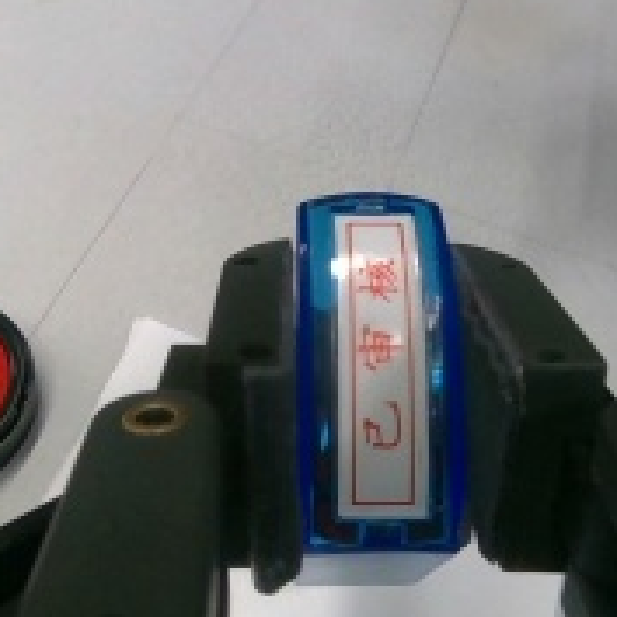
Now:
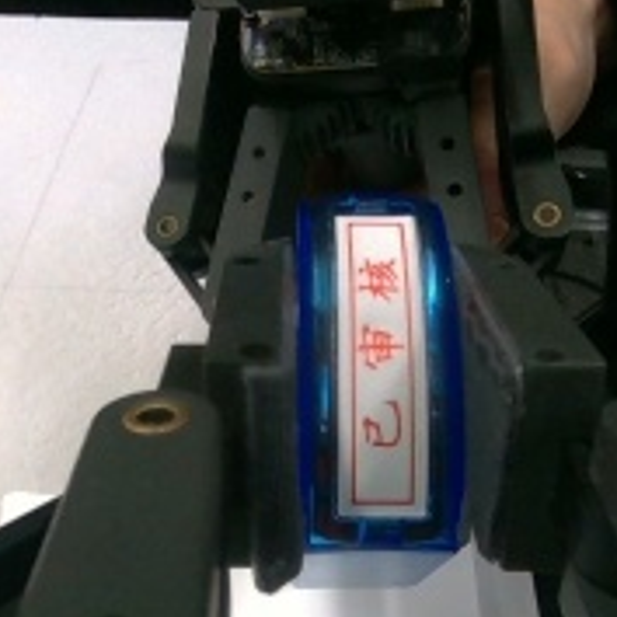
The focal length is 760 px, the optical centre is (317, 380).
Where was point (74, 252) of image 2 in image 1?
[251, 103]
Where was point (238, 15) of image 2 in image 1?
out of view
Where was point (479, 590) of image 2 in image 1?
hidden
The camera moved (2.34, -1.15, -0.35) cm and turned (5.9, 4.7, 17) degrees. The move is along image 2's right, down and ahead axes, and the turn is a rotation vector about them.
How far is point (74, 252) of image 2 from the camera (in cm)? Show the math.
Match in image 1: (251, 103)
Lens distortion: small
With the camera's turn undone = (251, 103) rotated by (-5.9, -4.7, -17) degrees = (125, 224)
Disparity in x = 125 - 74 = 51 px
Pixels from centre = 125 - 317 = -192 px
Depth = (focal length × move right - pixels from centre × move ahead) / disparity = (760 × 2.34 - (-192) × (-0.35)) / 51 = (1778.4 - 67.2) / 51 = 1711.2 / 51 = 33.6 cm
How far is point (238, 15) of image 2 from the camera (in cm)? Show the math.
Match in image 1: out of view, so can't triangulate
Depth ≈ 17.6 cm
